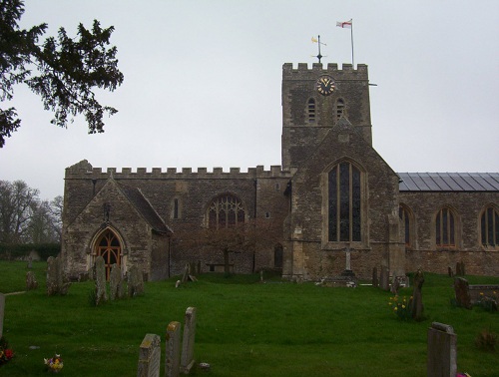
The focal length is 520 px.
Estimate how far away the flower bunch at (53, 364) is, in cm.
757.8
